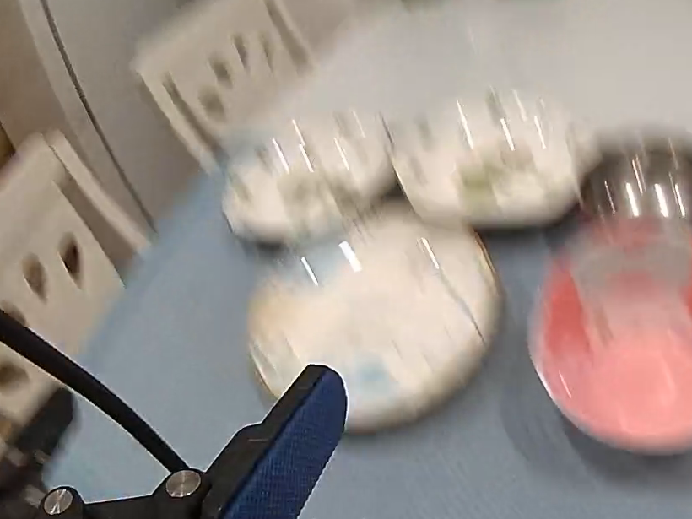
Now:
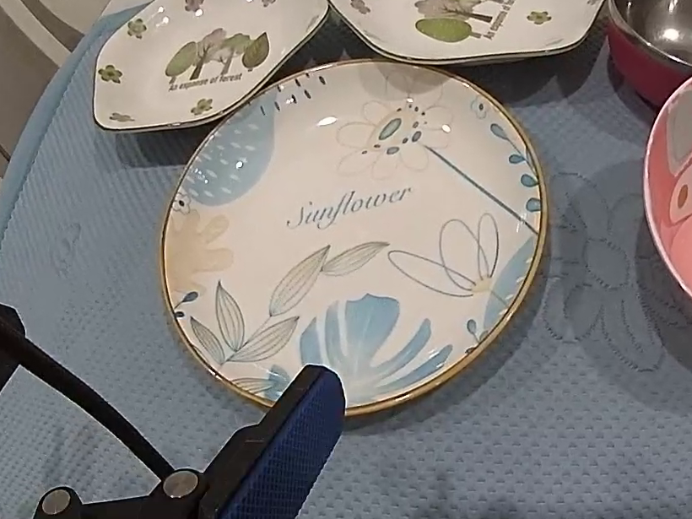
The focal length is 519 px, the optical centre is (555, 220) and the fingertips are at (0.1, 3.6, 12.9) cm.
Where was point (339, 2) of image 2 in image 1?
[399, 161]
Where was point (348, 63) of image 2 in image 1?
[399, 209]
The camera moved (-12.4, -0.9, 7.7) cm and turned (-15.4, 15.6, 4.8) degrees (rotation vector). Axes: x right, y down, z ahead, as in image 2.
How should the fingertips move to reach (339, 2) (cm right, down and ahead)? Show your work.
In image 1: (399, 161)
Lens distortion: too large to triangulate
Depth by eye: about 28.2 cm
Right of the camera: about -13.4 cm
Down from the camera: about -13.5 cm
From the fingertips = (right, down, depth) - fingertips = (-13.4, -13.5, 28.2) - (0.1, 3.6, 12.9) = (-13.5, -17.1, 15.3) cm
Between the fingers? no
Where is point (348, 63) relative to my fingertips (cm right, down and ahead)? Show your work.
In image 1: (399, 209)
Lens distortion: noticeable, but triangulation still works here
Without the rotation = (399, 209) rotated by (15.4, -15.6, -4.8) degrees = (208, 75)
Disparity in x = 208 - 348 = -140 px
Pixels from centre = 208 - 555 = -347 px
Depth = (focal length * move right - pixels from centre * move ahead) / disparity = (519 * (-12.4) - (-347) * 7.7) / (-140) = (-6435.6 - (-2671.9)) / (-140) = -3763.7 / (-140) = 26.9 cm
Right of the camera: about -11.8 cm
Down from the camera: about -8.9 cm
From the fingertips = (right, down, depth) - fingertips = (-11.8, -8.9, 26.9) - (0.1, 3.6, 12.9) = (-11.9, -12.5, 14.0) cm
Between the fingers? no
